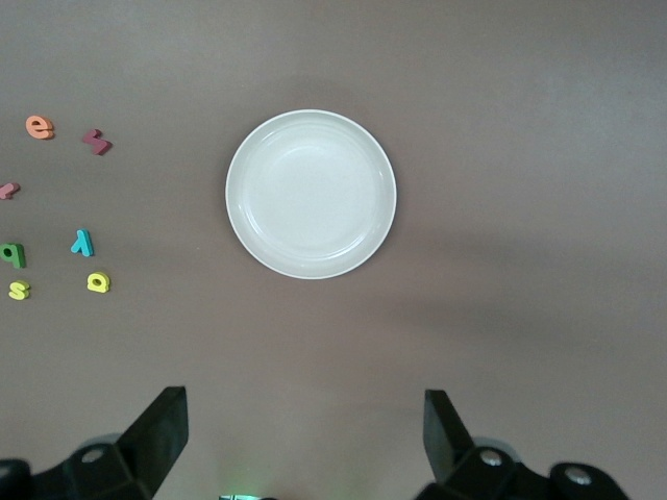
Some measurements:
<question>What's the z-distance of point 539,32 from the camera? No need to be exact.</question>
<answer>It's 44 cm away.</answer>
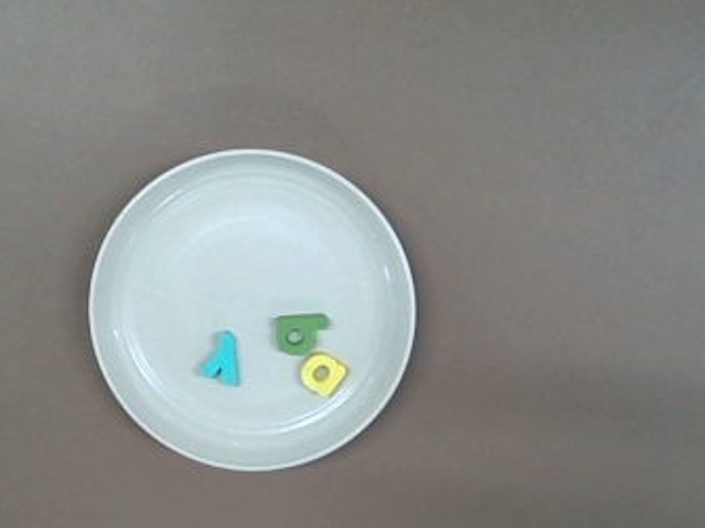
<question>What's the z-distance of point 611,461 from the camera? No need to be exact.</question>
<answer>It's 54 cm away.</answer>
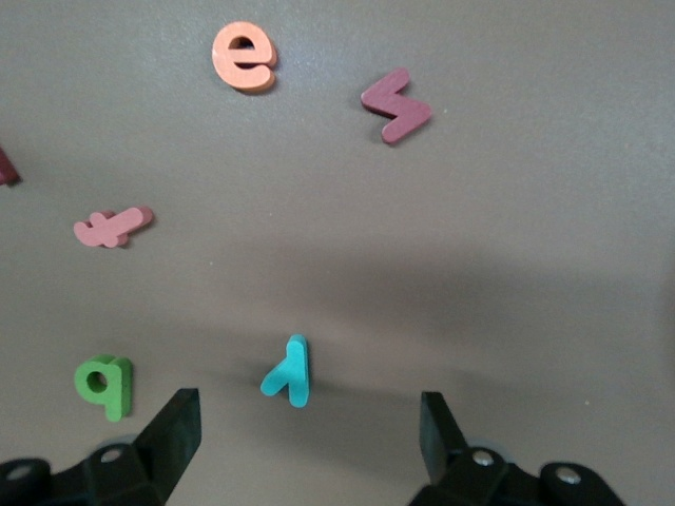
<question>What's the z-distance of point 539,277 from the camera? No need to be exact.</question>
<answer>It's 19 cm away.</answer>
